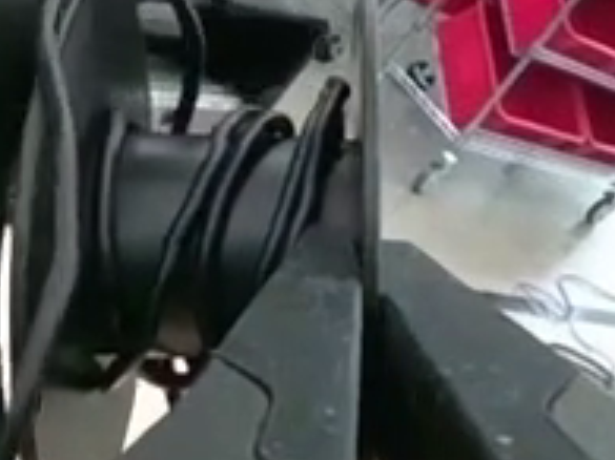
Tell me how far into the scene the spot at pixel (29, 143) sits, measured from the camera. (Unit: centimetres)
It's about 11.4 centimetres away.
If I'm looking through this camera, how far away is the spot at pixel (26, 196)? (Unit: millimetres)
Estimated at 112 millimetres.
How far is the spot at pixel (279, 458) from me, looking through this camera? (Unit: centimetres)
About 6.3 centimetres from the camera.
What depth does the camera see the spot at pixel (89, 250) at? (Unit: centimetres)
I'd say 11.8 centimetres.
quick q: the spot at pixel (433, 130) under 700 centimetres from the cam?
yes
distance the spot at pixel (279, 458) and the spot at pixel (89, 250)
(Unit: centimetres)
6.0 centimetres
